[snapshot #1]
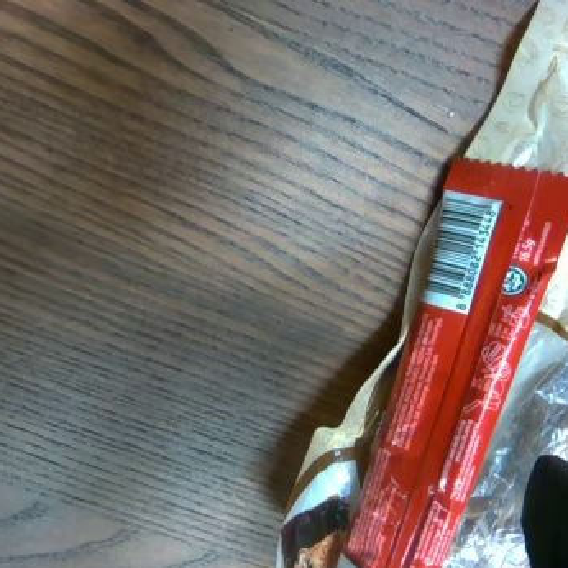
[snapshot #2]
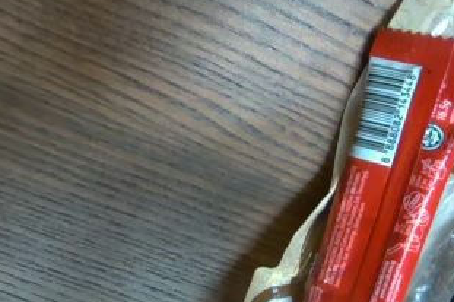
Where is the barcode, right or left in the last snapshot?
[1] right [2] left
[1]
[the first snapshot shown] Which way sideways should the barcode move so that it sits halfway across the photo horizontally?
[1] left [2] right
[1]
